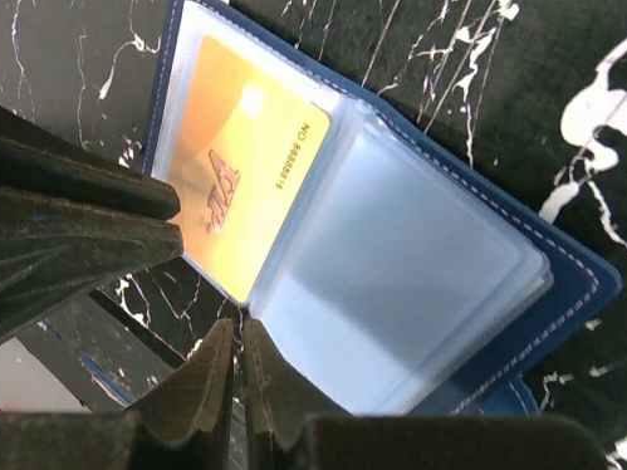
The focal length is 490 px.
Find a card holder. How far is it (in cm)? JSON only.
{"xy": [408, 285], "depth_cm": 14.2}
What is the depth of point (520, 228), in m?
0.123
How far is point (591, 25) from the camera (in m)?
0.106
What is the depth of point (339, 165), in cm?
14.5
